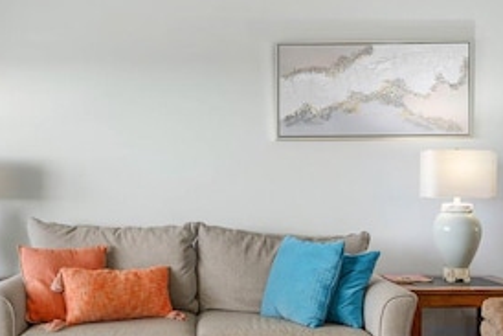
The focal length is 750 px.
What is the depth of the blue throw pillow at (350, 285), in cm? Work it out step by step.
Endpoints: (365, 251), (348, 327)
Physical span ≈ 36.3 cm
Apparent span = √((365 - 348)² + (327 - 251)²) = 78 px
Depth = focal length × physical span / apparent span = 750 × 36.3 / 78 = 349.0 cm
